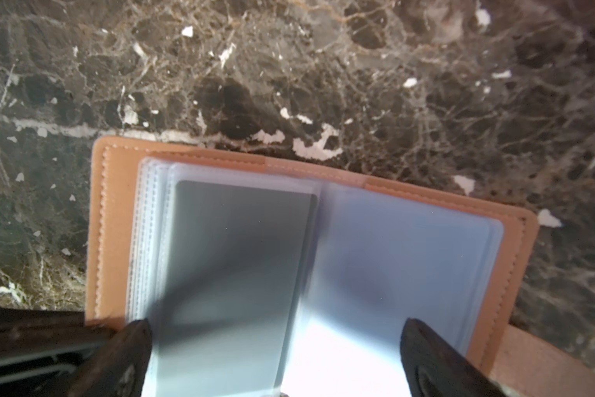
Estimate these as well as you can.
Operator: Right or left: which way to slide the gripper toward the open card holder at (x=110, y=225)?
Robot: Left
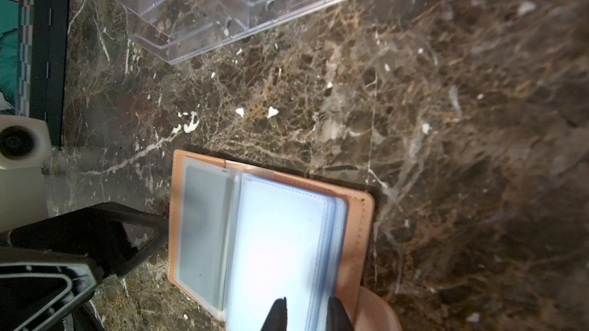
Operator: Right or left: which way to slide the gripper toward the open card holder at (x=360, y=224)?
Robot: Right
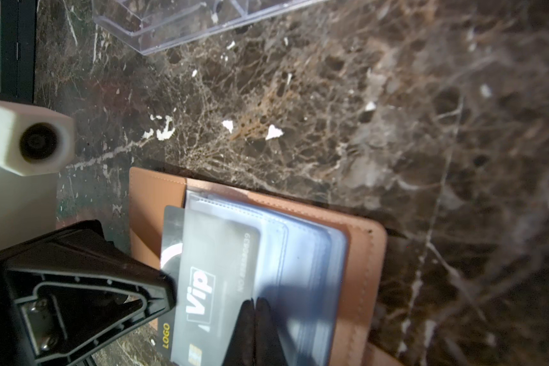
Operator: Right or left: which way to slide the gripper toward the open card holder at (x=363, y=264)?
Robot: Right
